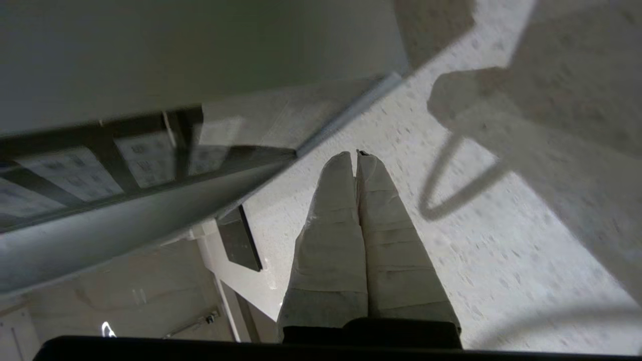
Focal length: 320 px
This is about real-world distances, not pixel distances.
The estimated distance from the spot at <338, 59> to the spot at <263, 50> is 2.5 centimeters.
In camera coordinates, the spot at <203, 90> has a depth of 8.2 centimeters.
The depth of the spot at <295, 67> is 9.4 centimeters.
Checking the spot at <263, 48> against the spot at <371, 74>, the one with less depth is the spot at <263, 48>.
